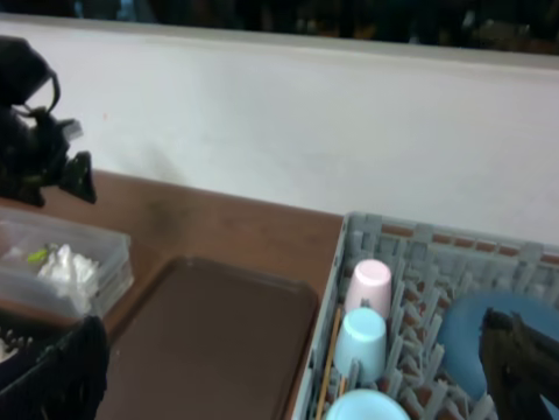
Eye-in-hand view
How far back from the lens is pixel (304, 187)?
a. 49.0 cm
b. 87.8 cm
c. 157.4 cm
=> b
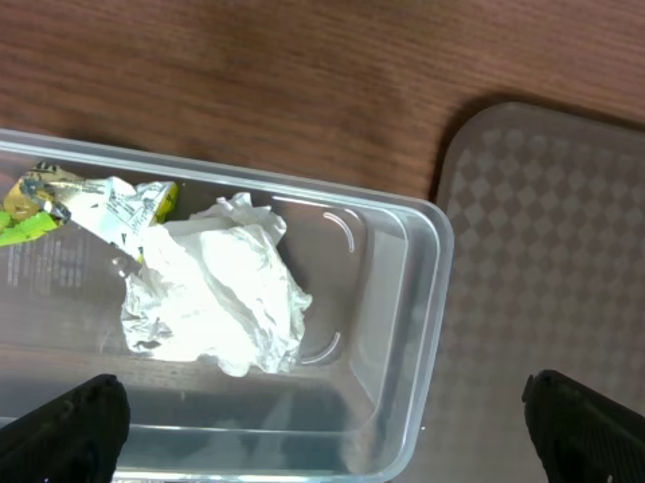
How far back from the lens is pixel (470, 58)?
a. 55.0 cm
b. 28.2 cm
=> b
